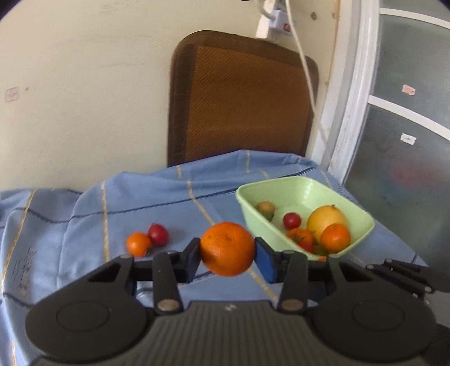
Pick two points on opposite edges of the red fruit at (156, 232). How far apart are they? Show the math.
Actual span ≈ 3.0 cm
Edges: (151, 224), (165, 245)
Span in pixels = √((165 - 151)² + (245 - 224)²) = 25 px
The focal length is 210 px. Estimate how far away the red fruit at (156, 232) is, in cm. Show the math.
Distance = focal length · actual span / span in pixels = 210 · 3.0 / 25 = 25.2 cm
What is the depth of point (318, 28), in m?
0.379
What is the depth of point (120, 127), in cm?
32.4
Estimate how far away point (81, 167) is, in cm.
32.1
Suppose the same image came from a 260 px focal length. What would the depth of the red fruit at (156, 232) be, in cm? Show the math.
Distance = focal length · actual span / span in pixels = 260 · 3.0 / 25 = 31.2 cm
